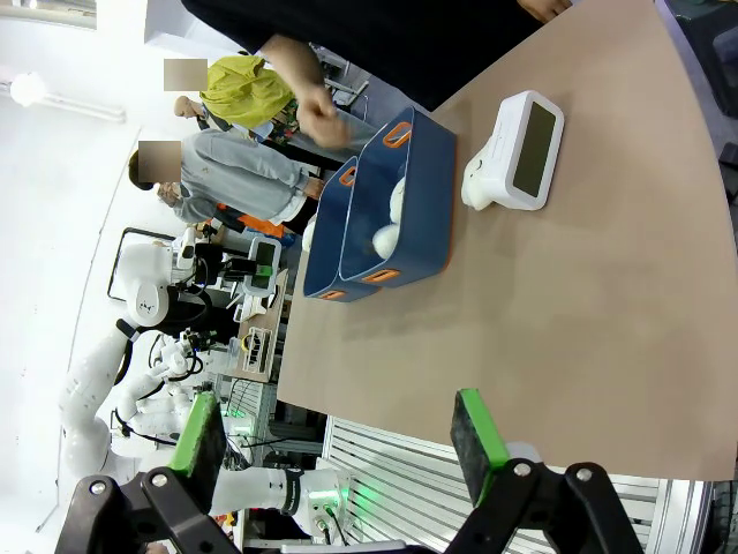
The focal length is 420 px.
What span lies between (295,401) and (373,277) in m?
0.569

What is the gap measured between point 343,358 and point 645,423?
0.651 m

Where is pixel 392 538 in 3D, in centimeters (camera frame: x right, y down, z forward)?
(4.9, 54.1, 77.8)

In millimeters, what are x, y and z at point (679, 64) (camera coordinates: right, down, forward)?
(325, -231, 304)

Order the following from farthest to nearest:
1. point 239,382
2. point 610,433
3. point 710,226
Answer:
point 239,382, point 610,433, point 710,226

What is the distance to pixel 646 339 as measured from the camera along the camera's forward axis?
310 mm

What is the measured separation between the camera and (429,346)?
23.74 inches

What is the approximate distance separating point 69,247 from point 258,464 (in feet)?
13.109

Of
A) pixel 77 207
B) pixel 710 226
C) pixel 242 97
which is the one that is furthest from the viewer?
pixel 77 207

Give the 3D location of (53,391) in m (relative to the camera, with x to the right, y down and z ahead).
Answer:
(-3.663, 1.239, 3.741)

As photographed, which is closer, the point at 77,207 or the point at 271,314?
the point at 271,314

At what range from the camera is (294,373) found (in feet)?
3.720

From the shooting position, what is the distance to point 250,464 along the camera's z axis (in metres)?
1.957

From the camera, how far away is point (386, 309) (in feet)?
2.460

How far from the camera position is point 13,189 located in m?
3.698

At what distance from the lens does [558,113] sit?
17.45 inches

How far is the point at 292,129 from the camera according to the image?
2.298 metres

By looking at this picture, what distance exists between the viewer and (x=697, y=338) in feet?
0.864

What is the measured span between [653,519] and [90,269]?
542.7 cm

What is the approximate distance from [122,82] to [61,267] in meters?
2.289

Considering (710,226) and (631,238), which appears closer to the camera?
(710,226)

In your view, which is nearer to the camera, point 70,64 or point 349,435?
point 349,435

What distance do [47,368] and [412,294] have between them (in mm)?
4977
